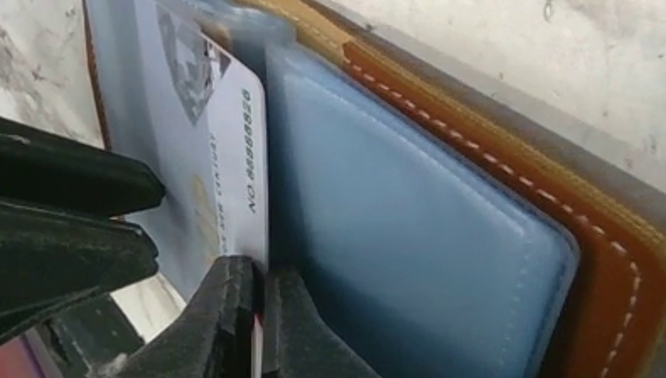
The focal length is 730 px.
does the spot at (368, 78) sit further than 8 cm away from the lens yes
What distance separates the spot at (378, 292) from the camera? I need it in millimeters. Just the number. 120
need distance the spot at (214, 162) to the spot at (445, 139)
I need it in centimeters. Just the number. 6.1
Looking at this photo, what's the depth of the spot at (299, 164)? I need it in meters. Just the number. 0.126
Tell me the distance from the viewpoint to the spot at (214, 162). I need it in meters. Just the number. 0.146
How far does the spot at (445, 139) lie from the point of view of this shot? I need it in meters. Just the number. 0.100
